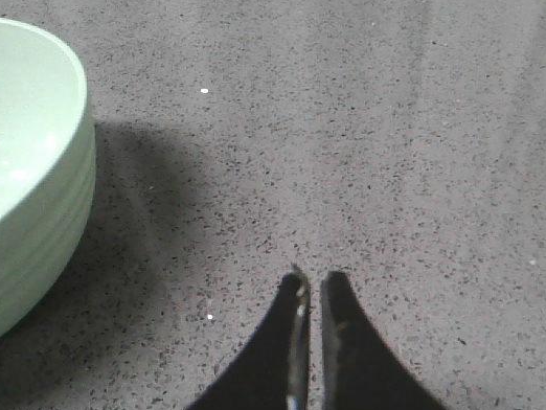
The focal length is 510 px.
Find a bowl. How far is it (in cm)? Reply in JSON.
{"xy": [18, 171], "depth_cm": 29.6}
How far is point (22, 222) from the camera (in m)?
0.177
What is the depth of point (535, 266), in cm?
26.1
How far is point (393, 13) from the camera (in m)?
0.462
